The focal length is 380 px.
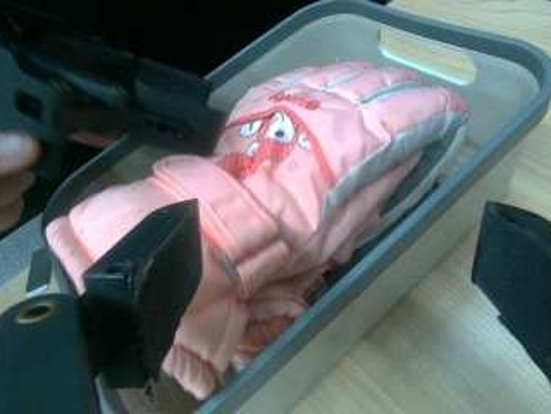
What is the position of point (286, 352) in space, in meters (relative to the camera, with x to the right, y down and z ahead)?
(0.005, 0.057, 0.146)

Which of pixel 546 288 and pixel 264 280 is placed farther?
pixel 264 280

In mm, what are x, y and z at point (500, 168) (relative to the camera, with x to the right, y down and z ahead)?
(120, -21, 191)

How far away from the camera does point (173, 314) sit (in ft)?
0.258

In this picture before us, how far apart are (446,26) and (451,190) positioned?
0.121 m

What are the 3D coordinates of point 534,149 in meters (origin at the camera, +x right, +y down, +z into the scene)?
(0.183, -0.041, 0.250)

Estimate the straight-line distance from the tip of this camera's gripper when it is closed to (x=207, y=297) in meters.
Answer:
0.059

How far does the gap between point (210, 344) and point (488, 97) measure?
0.703ft

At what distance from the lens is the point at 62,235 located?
0.158m

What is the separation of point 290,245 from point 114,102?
3.59 inches

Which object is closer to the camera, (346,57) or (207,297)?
(207,297)

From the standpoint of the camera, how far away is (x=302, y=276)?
179mm

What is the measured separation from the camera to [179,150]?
0.177 meters

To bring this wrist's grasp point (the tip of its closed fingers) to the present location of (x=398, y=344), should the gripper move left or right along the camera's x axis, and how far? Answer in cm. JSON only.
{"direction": "right", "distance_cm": 5.4}

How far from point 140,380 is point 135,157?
0.230m

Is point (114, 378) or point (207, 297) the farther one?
point (207, 297)

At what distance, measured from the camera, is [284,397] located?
0.189 meters

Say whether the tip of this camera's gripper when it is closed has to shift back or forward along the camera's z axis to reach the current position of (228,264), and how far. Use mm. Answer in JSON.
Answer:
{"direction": "forward", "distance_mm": 37}

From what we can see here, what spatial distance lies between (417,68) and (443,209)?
0.471 feet

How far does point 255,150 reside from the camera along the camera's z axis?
181mm

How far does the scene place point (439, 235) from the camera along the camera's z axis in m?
0.194

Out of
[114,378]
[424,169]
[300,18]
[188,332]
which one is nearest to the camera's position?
[114,378]

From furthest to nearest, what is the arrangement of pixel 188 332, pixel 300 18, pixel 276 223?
pixel 300 18 → pixel 276 223 → pixel 188 332

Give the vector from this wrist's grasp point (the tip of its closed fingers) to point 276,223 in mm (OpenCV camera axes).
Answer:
(-16, 0, 47)

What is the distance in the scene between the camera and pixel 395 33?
26.4cm

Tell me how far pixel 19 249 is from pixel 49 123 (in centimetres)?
149.3

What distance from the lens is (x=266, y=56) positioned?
0.290 meters
